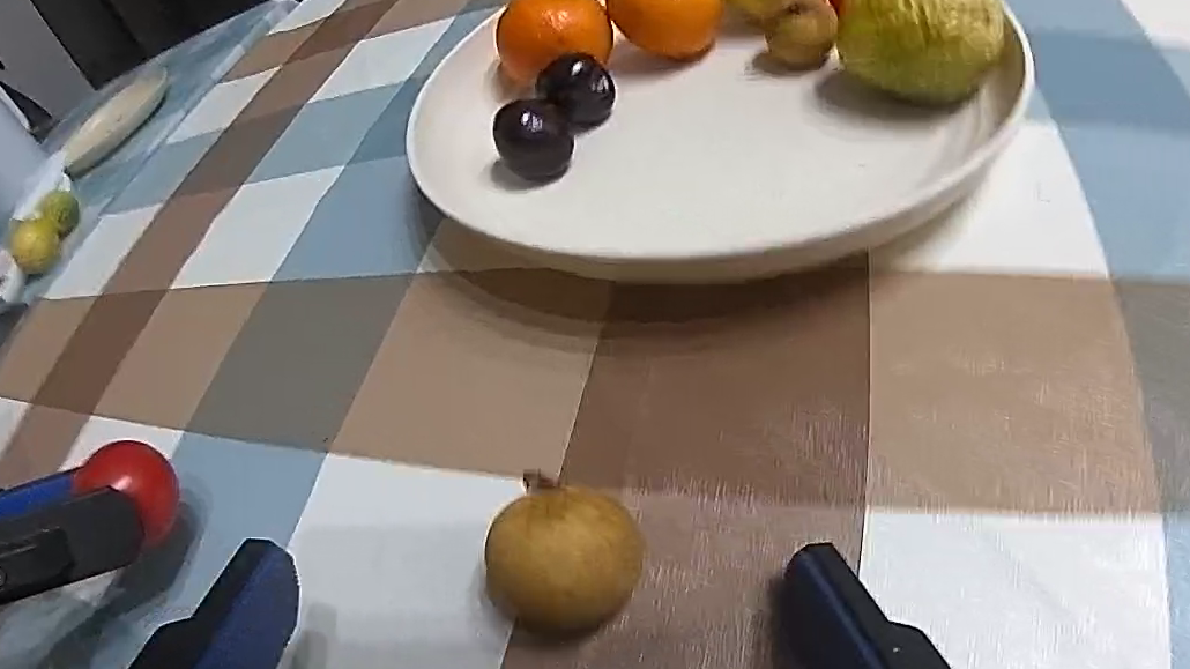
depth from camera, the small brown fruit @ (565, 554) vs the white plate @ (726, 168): closer
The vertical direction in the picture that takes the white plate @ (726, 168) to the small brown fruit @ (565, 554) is down.
